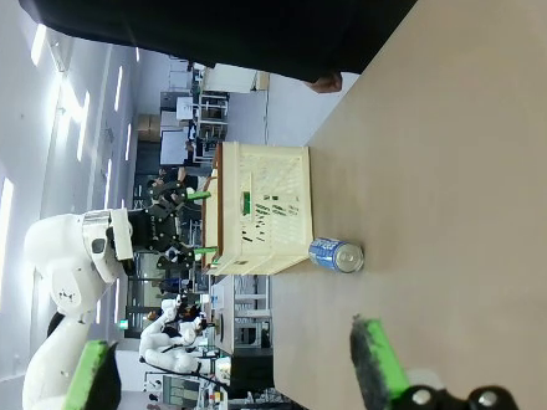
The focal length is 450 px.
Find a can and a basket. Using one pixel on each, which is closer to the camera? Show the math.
Can: pixel (343, 256), depth ≈ 65.4 cm
Basket: pixel (266, 190), depth ≈ 85.9 cm
Comparison: 65.4 < 85.9
Closer: can
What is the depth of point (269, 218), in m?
0.847
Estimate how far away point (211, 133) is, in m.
4.759
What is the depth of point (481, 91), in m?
0.379
